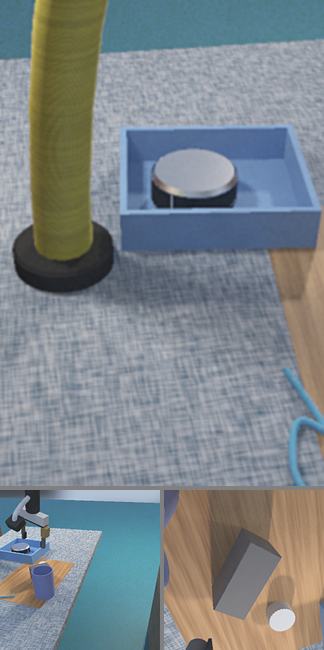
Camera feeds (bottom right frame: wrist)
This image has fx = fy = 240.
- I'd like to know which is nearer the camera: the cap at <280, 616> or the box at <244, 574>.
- The box, I think.
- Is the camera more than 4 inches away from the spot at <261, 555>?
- yes
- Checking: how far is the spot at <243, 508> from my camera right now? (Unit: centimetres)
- The spot at <243, 508> sits about 23.5 centimetres away.
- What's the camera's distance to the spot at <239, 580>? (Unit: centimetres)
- About 20.9 centimetres from the camera.
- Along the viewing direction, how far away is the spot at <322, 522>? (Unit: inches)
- Its depth is about 9.9 inches.
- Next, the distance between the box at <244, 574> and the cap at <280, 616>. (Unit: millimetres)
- Best guess: 89 millimetres.
